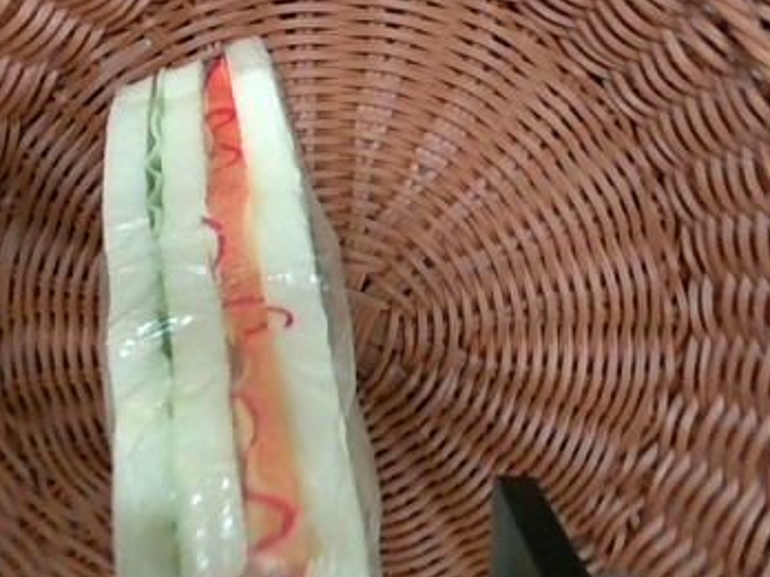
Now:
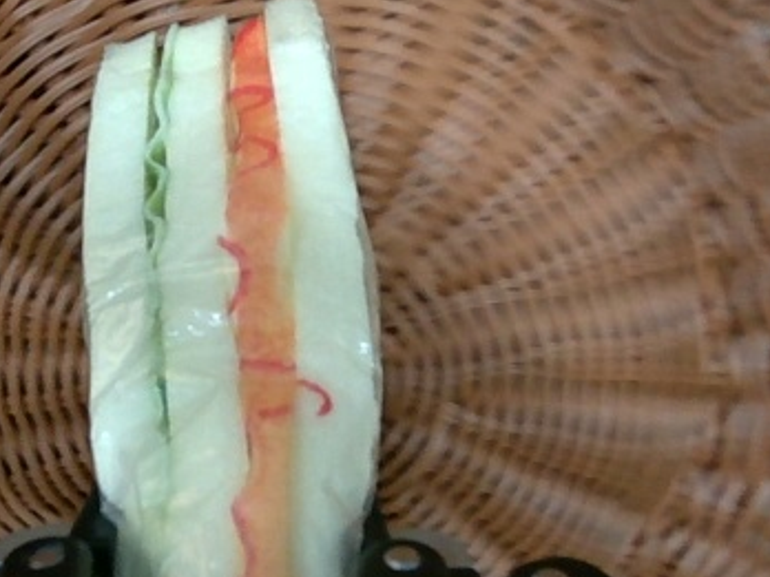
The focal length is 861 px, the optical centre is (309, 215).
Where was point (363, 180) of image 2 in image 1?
[375, 172]
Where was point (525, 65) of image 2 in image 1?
[499, 73]
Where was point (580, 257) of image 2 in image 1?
[554, 225]
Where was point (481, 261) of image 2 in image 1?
[474, 232]
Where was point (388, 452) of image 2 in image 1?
[408, 392]
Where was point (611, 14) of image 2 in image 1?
[564, 29]
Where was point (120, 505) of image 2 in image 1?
moved
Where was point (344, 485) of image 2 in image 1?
moved
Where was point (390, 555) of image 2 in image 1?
on the gripper
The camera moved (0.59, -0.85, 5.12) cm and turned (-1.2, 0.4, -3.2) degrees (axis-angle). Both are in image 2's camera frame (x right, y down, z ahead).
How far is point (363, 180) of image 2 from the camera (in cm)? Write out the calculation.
In image 1: (375, 172)
Lens distortion: small
Without the rotation = (375, 172) rotated by (1.2, -0.4, 3.2) degrees = (372, 158)
Shift in y = 158 - 180 = -22 px
Pixels from centre = 158 - 215 = -57 px
Depth = (focal length * move down - pixels from centre * move ahead) / shift = (861 * (-0.85) - (-57) * 5.12) / (-22) = (-731.85 - (-291.84)) / (-22) = -440.01 / (-22) = 20.0 cm
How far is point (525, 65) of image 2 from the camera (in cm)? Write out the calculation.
In image 1: (499, 73)
Lens distortion: small
Without the rotation = (499, 73) rotated by (1.2, -0.4, 3.2) degrees = (502, 65)
Shift in x = 502 - 525 = -23 px
Pixels from centre = 502 - 309 = 193 px
Depth = (focal length * move right - pixels from centre * move ahead) / shift = (861 * 0.59 - 193 * 5.12) / (-23) = (507.99 - 988.16) / (-23) = -480.17 / (-23) = 20.9 cm
